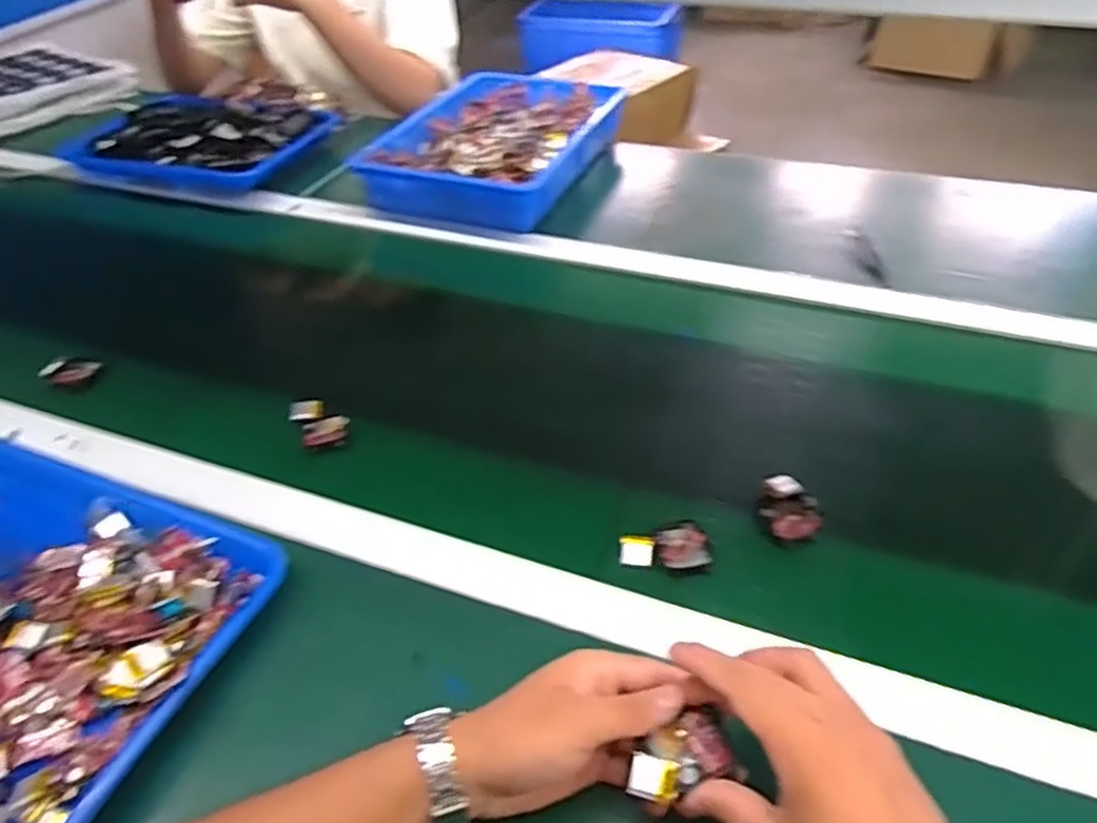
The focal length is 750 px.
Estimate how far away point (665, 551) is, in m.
0.537
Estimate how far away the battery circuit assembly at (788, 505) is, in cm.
56.0
